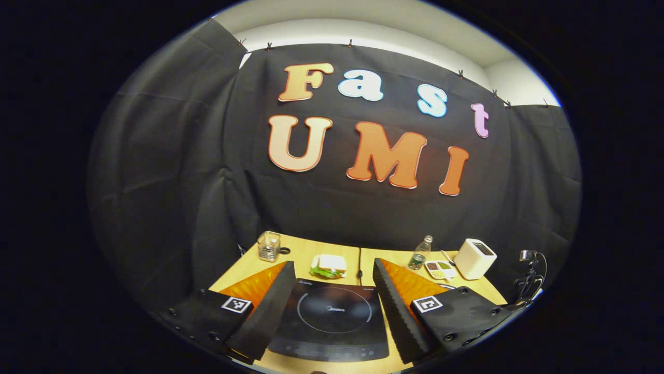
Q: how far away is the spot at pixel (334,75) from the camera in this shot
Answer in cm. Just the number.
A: 67.1
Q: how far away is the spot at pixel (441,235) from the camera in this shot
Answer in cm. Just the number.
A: 73.6
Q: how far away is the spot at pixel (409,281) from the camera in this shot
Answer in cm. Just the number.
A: 9.2
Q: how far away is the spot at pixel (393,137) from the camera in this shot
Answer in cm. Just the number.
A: 68.9
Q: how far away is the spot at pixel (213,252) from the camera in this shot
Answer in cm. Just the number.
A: 66.5
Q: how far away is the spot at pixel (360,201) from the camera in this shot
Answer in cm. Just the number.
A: 75.2
